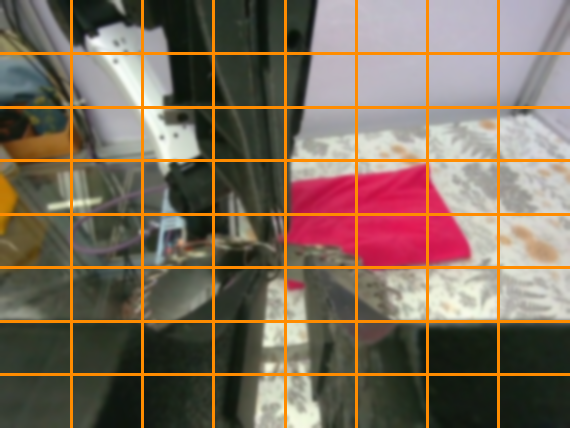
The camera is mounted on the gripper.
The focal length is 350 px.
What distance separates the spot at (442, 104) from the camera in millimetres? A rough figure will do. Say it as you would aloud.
Eight hundred thirty-three millimetres.
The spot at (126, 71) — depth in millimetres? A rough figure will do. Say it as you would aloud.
Four hundred forty millimetres.
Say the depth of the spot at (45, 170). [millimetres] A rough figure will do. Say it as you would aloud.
Seven hundred sixteen millimetres.
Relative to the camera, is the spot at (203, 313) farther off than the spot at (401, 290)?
No.
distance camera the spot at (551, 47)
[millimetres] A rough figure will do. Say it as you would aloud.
Seven hundred forty-eight millimetres.
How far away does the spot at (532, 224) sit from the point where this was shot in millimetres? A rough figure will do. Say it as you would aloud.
Five hundred seventy-seven millimetres.
